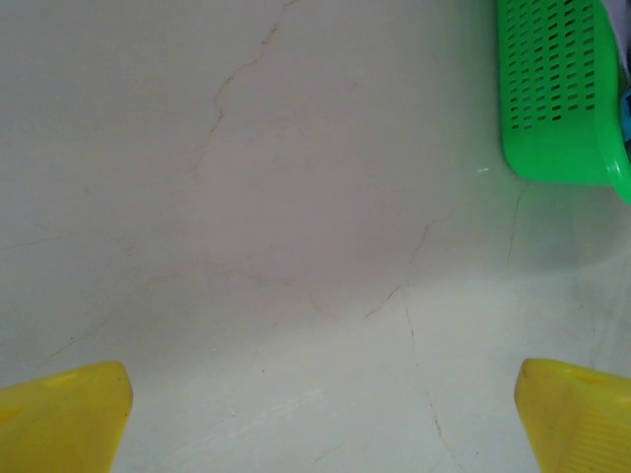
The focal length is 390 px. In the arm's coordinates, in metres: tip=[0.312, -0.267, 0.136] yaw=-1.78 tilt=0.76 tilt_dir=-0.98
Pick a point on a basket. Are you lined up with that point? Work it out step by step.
Basket: pixel (551, 100)
Going straight down, the gripper lands at: (191, 322)
Offset right in the image ≈ 0.243 m
Offset up in the image ≈ 0.146 m
Image right, in the arm's axes = (cos(yaw), sin(yaw)) = (cos(-1.78), sin(-1.78)) = (-0.208, -0.978)
Image up, in the arm's axes = (-sin(yaw), cos(yaw)) = (0.978, -0.208)
Move = offset right × image right + offset up × image up = 0.243 × (-0.208, -0.978) + 0.146 × (0.978, -0.208) = (0.092, -0.268) m
Target = tip + move = (0.312, -0.267) + (0.092, -0.268) = (0.404, -0.535) m
Length of the move = √(0.092² + (-0.268)²) = 0.283 m
Lined up (within 0.02 m)? 0.283 ≥ 0.02, so no
